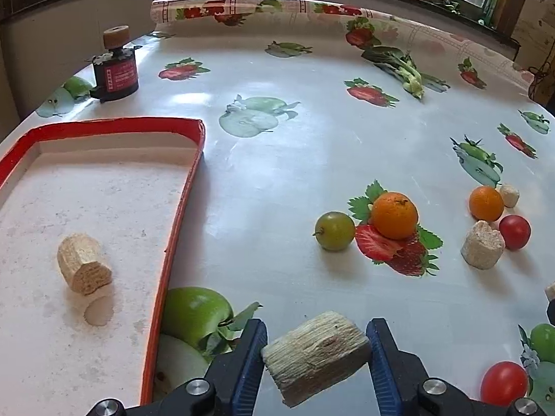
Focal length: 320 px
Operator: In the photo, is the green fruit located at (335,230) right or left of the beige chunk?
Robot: right
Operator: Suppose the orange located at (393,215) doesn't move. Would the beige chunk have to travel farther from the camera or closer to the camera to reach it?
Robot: farther
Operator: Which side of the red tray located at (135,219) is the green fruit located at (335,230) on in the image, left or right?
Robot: right
